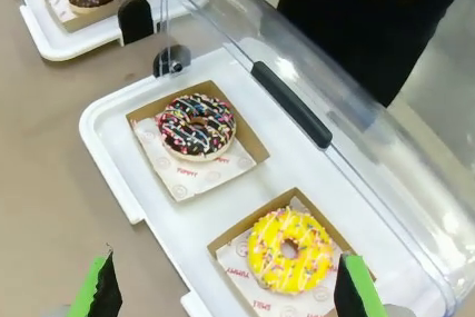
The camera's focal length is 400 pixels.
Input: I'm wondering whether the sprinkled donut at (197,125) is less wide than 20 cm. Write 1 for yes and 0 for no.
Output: 1
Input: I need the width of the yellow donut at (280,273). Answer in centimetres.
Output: 9.2 cm
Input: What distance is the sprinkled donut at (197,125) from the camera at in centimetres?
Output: 48.9 cm
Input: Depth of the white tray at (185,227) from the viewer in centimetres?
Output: 45.5 cm
